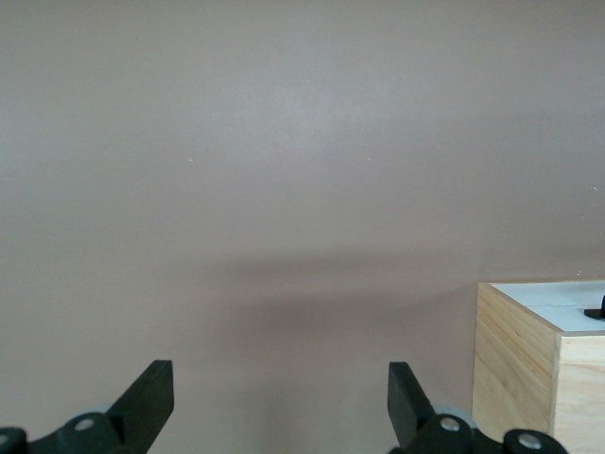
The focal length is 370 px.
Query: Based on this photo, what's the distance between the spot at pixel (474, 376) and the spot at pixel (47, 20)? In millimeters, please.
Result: About 892 mm, straight-line.
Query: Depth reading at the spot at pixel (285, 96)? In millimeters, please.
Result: Its depth is about 561 mm.
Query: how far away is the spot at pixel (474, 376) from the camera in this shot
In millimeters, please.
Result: Estimated at 633 mm.
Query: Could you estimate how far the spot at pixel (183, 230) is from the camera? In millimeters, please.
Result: Roughly 598 mm from the viewpoint.
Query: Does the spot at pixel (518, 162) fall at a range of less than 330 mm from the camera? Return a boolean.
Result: False
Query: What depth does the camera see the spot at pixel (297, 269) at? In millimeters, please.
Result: 608 mm, roughly.
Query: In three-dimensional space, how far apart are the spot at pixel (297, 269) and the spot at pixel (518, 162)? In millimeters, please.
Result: Close to 392 mm.
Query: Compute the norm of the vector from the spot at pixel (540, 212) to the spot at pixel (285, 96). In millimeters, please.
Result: Close to 448 mm.
